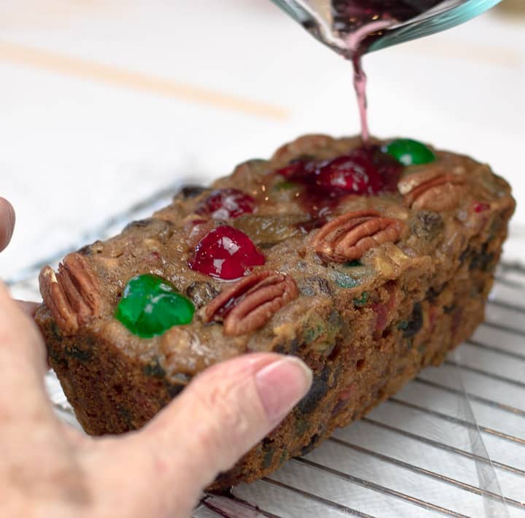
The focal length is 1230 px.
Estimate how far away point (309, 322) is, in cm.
34.3
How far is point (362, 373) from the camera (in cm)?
38.0
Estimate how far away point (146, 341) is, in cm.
33.5
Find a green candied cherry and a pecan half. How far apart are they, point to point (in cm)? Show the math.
Green candied cherry: at (152, 306), depth ≈ 33.6 cm
Pecan half: at (251, 302), depth ≈ 33.8 cm
Difference in the image plane ≈ 2.7 cm
Depth difference = 33.8 - 33.6 = 0.2 cm
Distance = sqrt(difference in the image plane^2 + depth difference^2) = sqrt(2.7^2 + 0.2^2) = 2.7 cm
